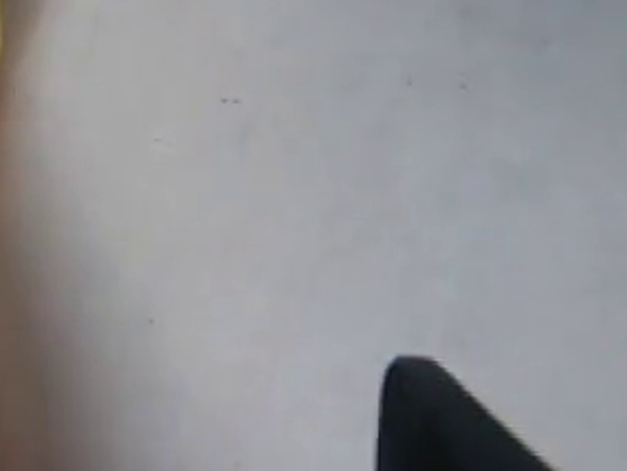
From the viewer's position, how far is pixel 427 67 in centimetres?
25.1

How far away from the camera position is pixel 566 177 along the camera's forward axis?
24.4 cm

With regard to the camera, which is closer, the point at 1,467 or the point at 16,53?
the point at 1,467

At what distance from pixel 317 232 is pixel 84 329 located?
0.189 feet

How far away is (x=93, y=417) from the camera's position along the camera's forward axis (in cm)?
24.1

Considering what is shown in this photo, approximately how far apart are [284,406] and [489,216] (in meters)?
0.06

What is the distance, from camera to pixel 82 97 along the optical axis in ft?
0.84

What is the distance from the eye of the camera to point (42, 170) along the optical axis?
0.25 meters

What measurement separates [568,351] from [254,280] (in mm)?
67

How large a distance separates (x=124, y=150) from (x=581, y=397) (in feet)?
0.37

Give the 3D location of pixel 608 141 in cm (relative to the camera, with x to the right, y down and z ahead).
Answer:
(6.3, -2.1, 24.5)

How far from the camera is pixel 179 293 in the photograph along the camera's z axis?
0.807ft

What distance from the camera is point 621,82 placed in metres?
0.25

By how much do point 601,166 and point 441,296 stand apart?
4.4cm

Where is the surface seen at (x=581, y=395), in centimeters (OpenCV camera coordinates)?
(5.4, 3.2, 23.6)

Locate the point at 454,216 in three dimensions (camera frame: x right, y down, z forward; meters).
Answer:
(0.031, -0.004, 0.244)

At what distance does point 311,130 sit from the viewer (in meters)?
0.25

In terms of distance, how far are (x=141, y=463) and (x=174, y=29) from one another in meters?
0.10

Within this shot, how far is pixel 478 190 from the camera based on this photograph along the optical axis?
0.24 metres
